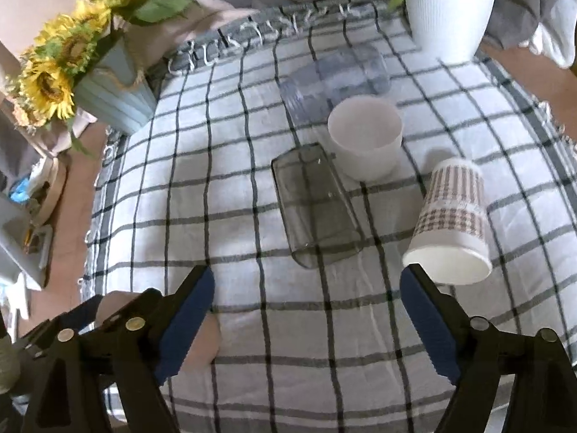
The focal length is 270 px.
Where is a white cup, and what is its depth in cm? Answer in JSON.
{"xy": [367, 138], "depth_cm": 23.0}
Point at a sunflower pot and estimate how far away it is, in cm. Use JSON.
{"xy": [114, 89], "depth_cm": 33.2}
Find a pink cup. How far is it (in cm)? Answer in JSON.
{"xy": [205, 341], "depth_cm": 21.0}
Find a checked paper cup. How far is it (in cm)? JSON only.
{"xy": [451, 224], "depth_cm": 17.2}
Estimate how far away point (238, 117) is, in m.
0.36
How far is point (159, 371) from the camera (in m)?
0.06
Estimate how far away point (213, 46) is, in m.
0.44
